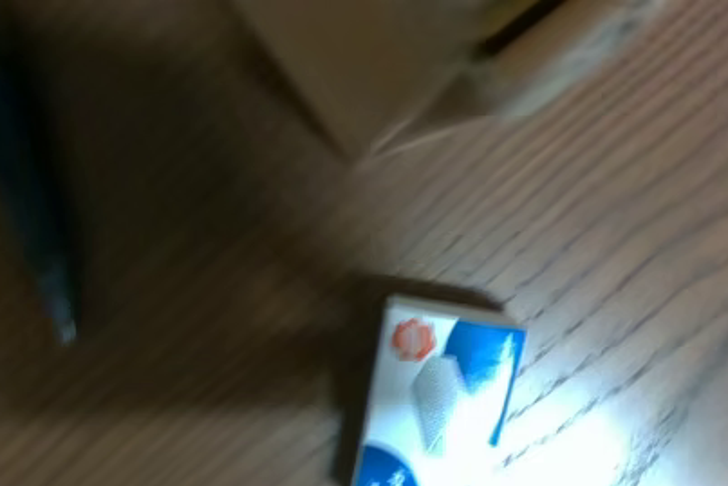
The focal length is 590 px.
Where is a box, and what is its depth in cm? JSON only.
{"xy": [448, 344], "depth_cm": 12.2}
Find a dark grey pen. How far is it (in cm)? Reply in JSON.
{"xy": [2, 102], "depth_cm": 11.3}
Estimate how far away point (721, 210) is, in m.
0.138
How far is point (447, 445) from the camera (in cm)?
12.7
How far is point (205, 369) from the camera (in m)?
0.134
